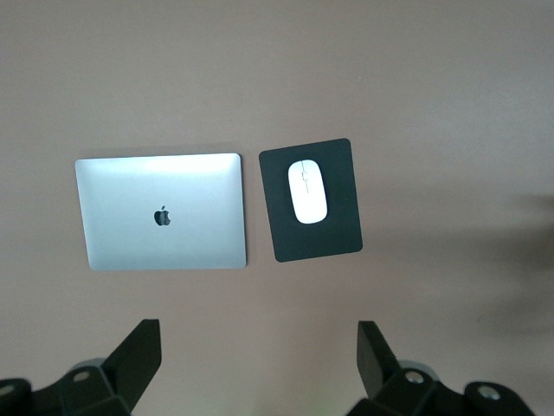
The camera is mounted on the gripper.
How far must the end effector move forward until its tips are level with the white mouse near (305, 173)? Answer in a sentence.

The forward offset of the white mouse near (305, 173) from the gripper's fingertips along the tool axis is 42.9 centimetres.

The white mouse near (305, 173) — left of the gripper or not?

No.

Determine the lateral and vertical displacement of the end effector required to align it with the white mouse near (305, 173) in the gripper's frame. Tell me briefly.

It's 5.4 centimetres right and 9.1 centimetres up.

